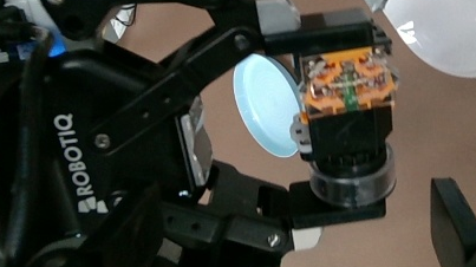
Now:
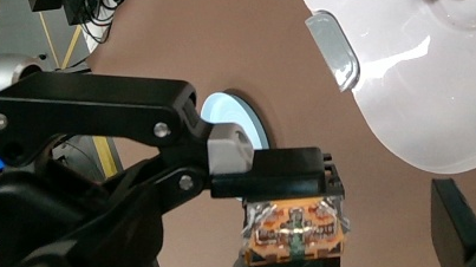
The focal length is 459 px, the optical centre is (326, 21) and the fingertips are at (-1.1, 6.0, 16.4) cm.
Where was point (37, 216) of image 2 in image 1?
[104, 87]
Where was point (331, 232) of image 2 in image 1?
[382, 81]
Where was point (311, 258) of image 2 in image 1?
[364, 108]
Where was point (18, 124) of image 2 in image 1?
out of view
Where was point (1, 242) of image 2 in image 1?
[77, 113]
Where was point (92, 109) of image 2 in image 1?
out of view
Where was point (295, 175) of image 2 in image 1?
[344, 28]
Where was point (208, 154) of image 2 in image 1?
[258, 15]
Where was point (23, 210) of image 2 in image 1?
[91, 82]
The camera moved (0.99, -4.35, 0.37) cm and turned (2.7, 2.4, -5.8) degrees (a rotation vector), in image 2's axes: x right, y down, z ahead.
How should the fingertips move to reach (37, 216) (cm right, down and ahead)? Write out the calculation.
Match in image 1: (104, 87)
Lens distortion: small
With the camera's turn undone = (104, 87) rotated by (-2.7, -2.4, 5.8) degrees = (71, 86)
Disparity in y = 86 − 216 = -130 px
Pixels from centre = 86 − 21 = 65 px
Depth = (focal length × move down − pixels from centre × move ahead) ÷ disparity = (459 × (-4.35) − 65 × 0.37) ÷ (-130) = (-1996.65 − 24.05) ÷ (-130) = -2020.7 ÷ (-130) = 15.5 cm
Right of the camera ≈ -9.9 cm
Down from the camera ≈ 6.7 cm
From the fingertips = (right, down, depth) − fingertips = (-9.9, 6.7, 15.5) − (-1.1, 6.0, 16.4) = (-8.8, 0.7, -0.9) cm
Between the fingers? no
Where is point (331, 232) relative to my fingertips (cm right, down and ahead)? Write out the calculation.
Match in image 1: (382, 81)
Lens distortion: small
With the camera's turn undone = (382, 81) rotated by (-2.7, -2.4, 5.8) degrees = (355, 107)
Disparity in y = 107 − 232 = -125 px
Pixels from centre = 107 − 21 = 86 px
Depth = (focal length × move down − pixels from centre × move ahead) ÷ disparity = (459 × (-4.35) − 86 × 0.37) ÷ (-125) = (-1996.65 − 31.82) ÷ (-125) = -2028.47 ÷ (-125) = 16.2 cm
Right of the camera = (x − centre x) × depth ÷ focal length = (331 − 326) × 16.2 ÷ 459 = 0.2 cm
Down from the camera = (y − centre y) × depth ÷ focal length = (232 − 21) × 16.2 ÷ 459 = 7.4 cm
From the fingertips = (right, down, depth) − fingertips = (0.2, 7.4, 16.2) − (-1.1, 6.0, 16.4) = (1.3, 1.4, -0.2) cm
Between the fingers? maybe
